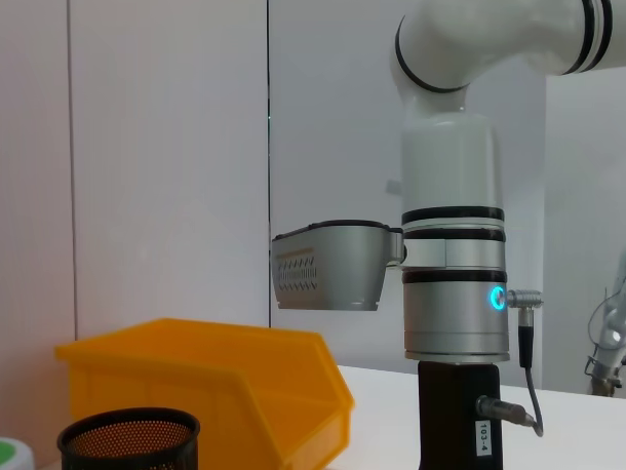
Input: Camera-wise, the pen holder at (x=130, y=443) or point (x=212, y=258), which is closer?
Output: The pen holder at (x=130, y=443).
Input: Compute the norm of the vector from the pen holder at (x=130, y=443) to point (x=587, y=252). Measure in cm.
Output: 228.1 centimeters.
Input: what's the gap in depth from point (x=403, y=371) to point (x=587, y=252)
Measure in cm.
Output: 146.0 centimeters.
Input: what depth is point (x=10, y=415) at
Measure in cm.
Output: 53.6 centimeters.
